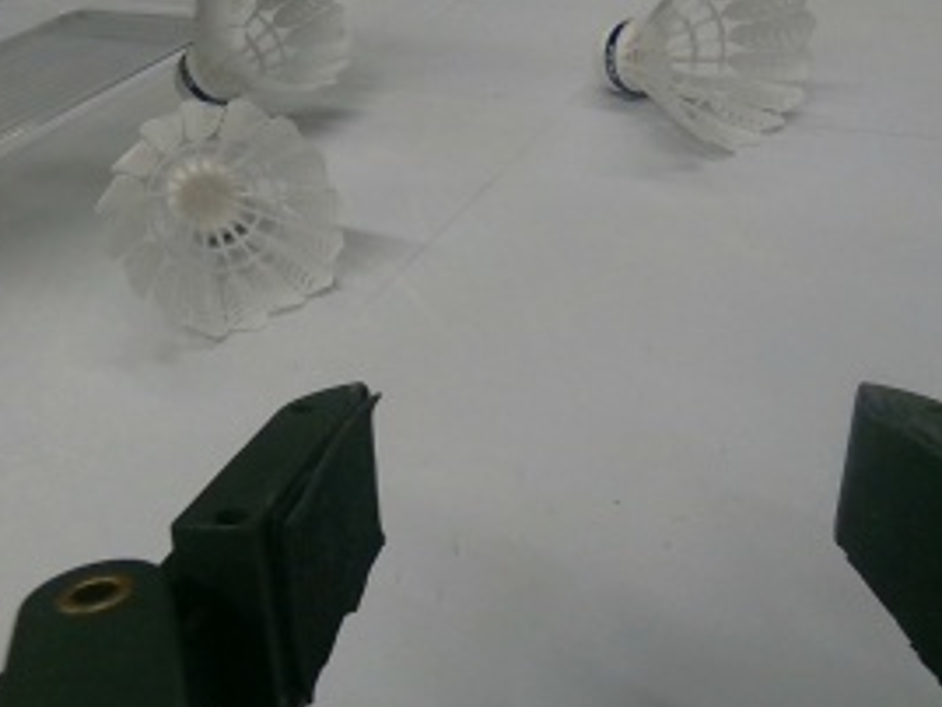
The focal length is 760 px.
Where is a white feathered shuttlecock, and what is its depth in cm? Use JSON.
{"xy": [218, 204], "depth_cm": 21.3}
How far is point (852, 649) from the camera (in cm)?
13.5
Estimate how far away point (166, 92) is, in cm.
37.3
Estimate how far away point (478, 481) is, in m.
0.173
